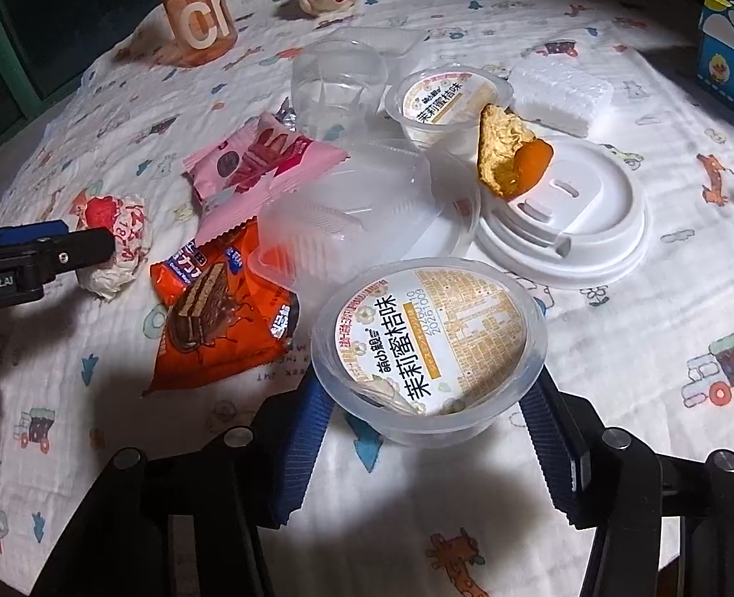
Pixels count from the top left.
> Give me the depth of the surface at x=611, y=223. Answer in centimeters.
around 15.0 cm
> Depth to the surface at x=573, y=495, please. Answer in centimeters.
around 6.5 cm
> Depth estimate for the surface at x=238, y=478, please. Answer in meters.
around 0.071 m
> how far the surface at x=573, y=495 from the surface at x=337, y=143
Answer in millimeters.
around 235 mm
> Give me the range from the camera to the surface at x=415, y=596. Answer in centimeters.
around 10.7 cm
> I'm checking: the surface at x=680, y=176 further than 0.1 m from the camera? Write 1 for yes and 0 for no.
1
